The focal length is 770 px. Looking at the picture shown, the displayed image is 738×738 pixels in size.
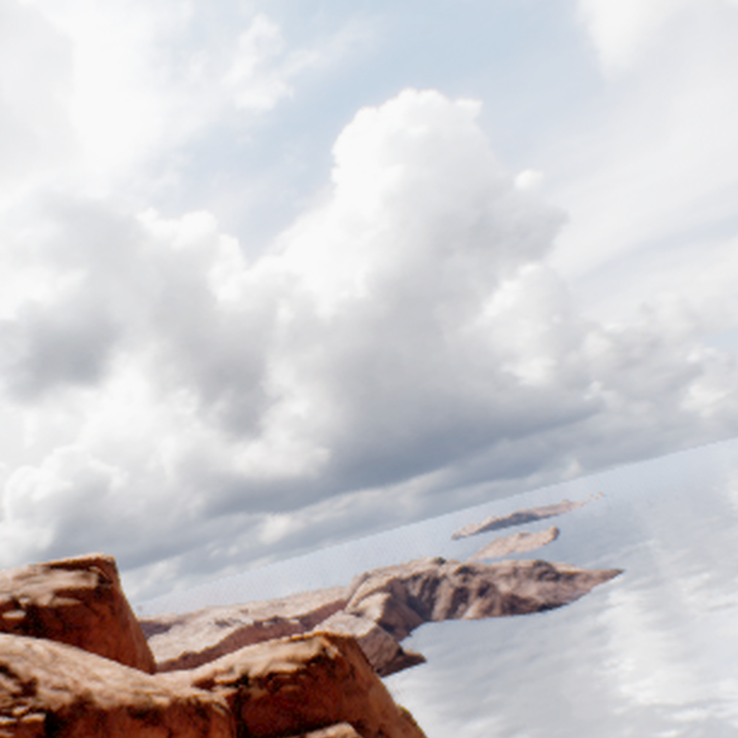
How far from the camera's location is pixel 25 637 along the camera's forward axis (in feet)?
94.8

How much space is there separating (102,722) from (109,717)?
0.34m

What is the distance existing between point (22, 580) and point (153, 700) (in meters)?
10.9

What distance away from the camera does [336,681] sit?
1870 inches

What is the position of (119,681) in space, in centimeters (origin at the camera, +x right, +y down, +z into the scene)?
(-954, 1190, 2736)

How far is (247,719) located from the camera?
1719 inches

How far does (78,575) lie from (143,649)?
6136 mm

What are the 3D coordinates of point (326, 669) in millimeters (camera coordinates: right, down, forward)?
(-3123, 18973, 47605)

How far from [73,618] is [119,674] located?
5503mm

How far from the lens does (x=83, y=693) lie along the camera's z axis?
25.2 meters

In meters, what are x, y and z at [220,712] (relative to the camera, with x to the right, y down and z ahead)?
(-5.99, 13.51, 28.92)

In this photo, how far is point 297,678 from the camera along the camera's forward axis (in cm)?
4637

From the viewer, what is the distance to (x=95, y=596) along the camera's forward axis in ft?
112

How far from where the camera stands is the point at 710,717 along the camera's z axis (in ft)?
247

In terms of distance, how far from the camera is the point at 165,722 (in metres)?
26.6

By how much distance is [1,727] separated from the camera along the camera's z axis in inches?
847
